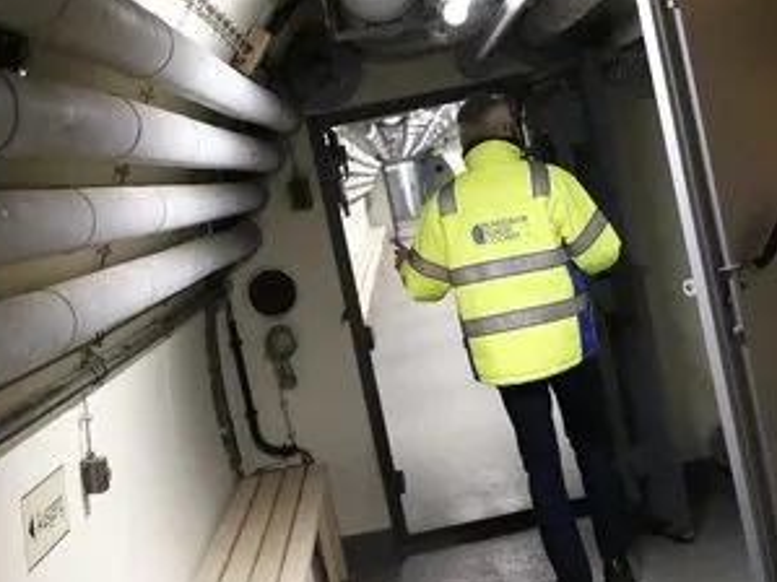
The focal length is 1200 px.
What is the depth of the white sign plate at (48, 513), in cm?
235.4
